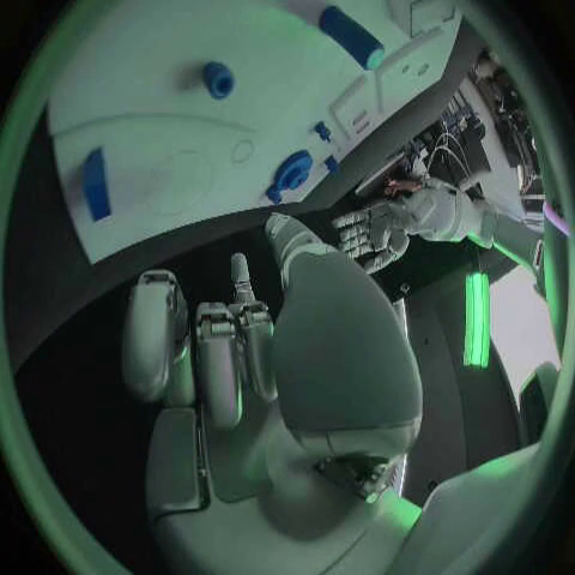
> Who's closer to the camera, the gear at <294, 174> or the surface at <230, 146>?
The surface at <230, 146>.
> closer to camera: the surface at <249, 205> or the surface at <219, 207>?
The surface at <219, 207>.
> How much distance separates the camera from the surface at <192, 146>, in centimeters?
8.9cm.
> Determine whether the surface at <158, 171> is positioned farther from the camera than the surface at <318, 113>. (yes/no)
No.
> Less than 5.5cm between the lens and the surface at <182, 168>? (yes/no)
No.
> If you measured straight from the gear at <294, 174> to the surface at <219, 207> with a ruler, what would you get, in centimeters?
10.5cm.
